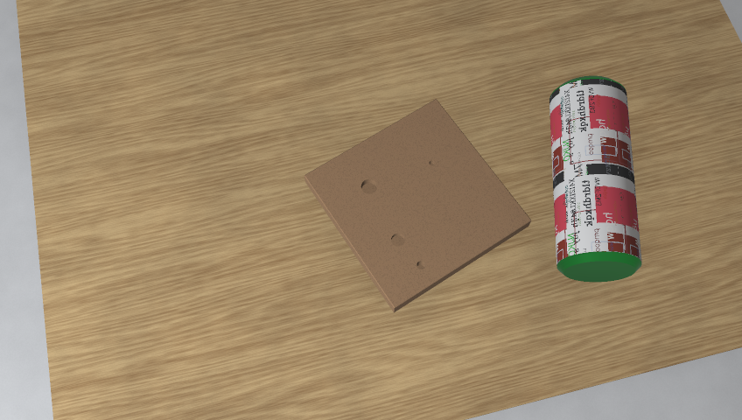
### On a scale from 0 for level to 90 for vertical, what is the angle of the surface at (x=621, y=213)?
Around 21 deg.

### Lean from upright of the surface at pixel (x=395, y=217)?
Around 90 deg.

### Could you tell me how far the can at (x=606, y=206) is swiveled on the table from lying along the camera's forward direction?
Around 3 deg.

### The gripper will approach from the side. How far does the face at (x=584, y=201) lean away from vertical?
Around 60 deg.

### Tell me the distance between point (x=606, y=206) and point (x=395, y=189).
Around 14 cm.

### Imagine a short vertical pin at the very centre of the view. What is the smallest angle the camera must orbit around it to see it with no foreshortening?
Around 68 deg.

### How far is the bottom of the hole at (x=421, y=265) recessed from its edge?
Around 1 cm.

